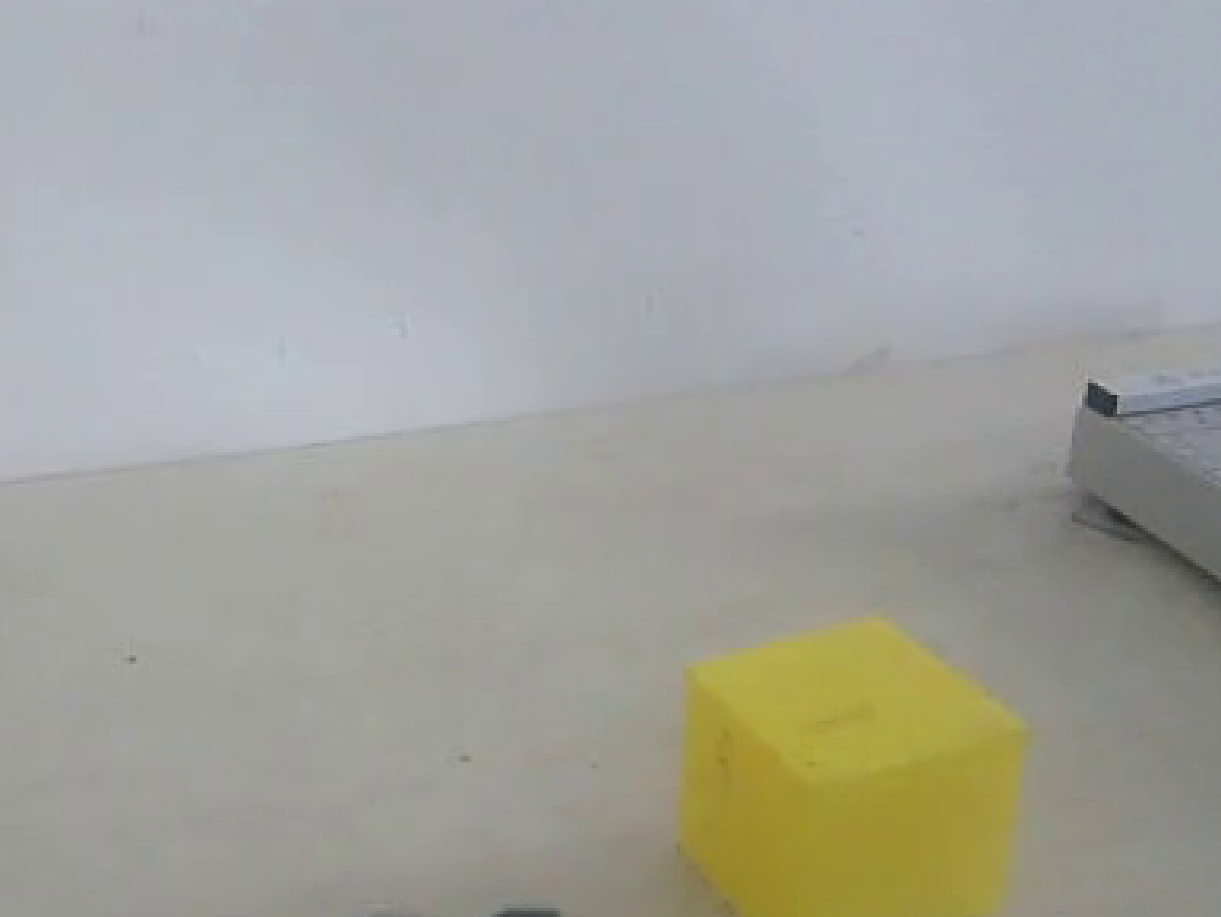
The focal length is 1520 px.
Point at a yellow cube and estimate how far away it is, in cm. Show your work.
Position in the image: (849, 766)
Edge pixels: (681, 838), (1024, 748)
Size in pixels = √((1024 - 681)² + (838 - 748)²) = 355 px
True size ≈ 9.2 cm
Distance = focal length × true size / size in pixels = 1520 × 9.2 / 355 = 39.4 cm
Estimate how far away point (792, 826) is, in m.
0.370
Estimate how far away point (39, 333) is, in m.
0.628
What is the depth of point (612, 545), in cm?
57.9
